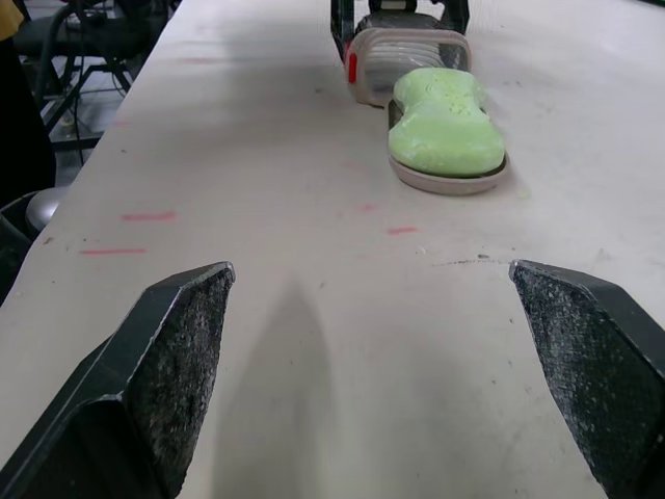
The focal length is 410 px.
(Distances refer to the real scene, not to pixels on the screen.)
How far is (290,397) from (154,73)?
0.911ft

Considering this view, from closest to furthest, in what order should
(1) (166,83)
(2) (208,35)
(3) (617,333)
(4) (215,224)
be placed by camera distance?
(3) (617,333) → (4) (215,224) → (1) (166,83) → (2) (208,35)

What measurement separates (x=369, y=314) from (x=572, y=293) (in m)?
0.058

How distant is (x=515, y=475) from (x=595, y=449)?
0.073 ft

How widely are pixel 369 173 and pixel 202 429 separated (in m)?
0.131

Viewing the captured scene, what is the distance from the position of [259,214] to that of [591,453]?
0.126 m

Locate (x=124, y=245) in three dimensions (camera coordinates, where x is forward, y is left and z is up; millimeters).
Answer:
(144, 74, 1)

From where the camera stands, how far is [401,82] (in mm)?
209

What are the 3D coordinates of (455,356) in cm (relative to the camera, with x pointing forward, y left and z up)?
(11.2, -3.4, -3.0)

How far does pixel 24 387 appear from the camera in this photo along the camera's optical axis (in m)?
0.101

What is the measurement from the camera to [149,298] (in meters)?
0.072

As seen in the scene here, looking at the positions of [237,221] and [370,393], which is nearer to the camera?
[370,393]

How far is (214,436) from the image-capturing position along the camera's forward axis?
93mm

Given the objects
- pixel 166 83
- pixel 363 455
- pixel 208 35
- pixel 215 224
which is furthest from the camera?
pixel 208 35

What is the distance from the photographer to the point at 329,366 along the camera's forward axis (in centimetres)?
10.8

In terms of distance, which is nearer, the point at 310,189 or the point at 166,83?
the point at 310,189

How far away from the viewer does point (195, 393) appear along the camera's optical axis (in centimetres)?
7.8

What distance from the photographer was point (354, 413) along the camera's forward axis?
3.88 inches

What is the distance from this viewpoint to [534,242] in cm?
15.3

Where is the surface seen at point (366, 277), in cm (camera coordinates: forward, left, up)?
(13.4, -1.1, -0.9)

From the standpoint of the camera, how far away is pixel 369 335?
0.116 m

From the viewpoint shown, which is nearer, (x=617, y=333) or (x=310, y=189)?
(x=617, y=333)
